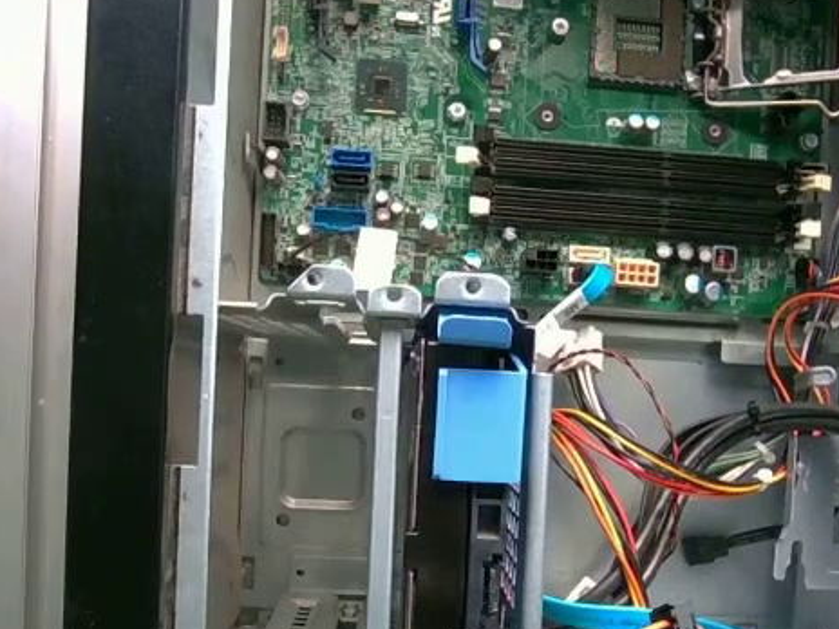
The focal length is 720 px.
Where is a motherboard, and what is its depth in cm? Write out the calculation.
Position in the image: (483, 107)
Edge pixels: (264, 120), (819, 132)
Span in pixels = √((819 - 264)² + (132 - 120)²) = 555 px
Physical span ≈ 24.1 cm
Distance = focal length · physical span / span in pixels = 720 · 24.1 / 555 = 31.3 cm
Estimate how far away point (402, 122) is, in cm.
30.1
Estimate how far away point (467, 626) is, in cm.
17.1
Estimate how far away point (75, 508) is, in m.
0.143
